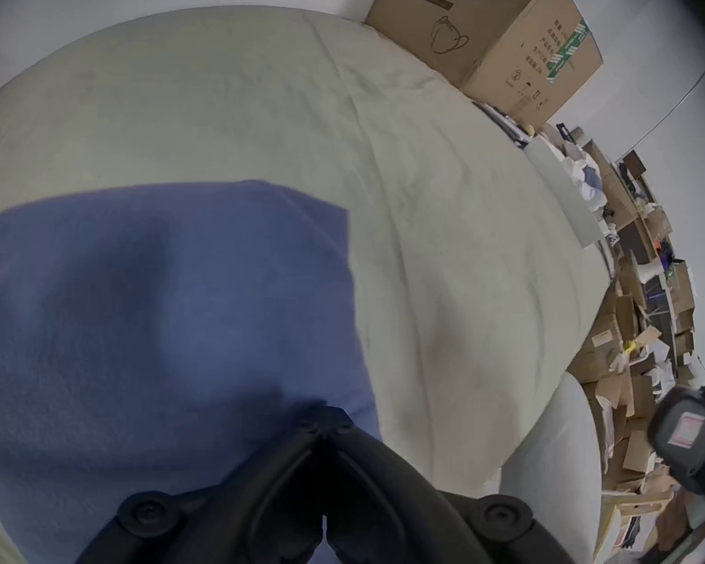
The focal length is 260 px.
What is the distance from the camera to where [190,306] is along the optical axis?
4.49 inches

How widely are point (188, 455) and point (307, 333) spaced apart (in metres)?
0.092

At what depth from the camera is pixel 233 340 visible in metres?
0.118

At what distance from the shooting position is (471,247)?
0.717 ft

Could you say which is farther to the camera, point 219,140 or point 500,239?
point 500,239

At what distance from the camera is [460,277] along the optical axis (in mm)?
195

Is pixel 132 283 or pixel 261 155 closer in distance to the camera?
pixel 132 283

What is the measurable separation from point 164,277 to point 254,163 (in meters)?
0.100

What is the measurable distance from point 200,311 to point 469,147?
39.2 centimetres

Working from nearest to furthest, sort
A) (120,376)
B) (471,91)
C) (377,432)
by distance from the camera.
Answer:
(120,376) < (377,432) < (471,91)

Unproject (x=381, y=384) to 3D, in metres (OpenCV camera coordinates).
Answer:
(0.017, 0.058, 0.137)

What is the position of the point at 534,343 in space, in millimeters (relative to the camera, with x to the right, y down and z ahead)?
(181, 57, 210)

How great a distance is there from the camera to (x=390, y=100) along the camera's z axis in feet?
0.947

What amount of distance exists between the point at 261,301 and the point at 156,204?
0.303ft

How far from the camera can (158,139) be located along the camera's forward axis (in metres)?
0.141

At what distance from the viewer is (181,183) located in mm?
132

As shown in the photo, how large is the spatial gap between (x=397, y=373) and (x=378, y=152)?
0.187 meters

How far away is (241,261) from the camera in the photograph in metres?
0.132

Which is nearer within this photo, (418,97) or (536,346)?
(536,346)

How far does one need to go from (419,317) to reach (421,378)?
0.129ft

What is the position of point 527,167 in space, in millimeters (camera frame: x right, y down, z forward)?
(378, -248, 439)

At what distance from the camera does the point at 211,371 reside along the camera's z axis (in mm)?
108

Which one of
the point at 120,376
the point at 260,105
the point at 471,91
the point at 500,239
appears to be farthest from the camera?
the point at 471,91
